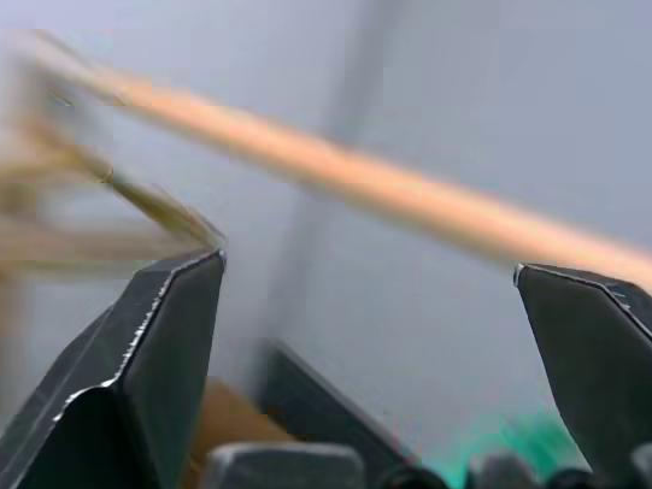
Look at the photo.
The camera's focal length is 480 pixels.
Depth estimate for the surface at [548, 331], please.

3.6 inches from the camera.

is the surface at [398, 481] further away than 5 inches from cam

no

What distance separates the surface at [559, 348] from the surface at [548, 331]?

Around 0.2 inches.

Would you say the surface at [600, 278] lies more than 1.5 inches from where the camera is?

yes

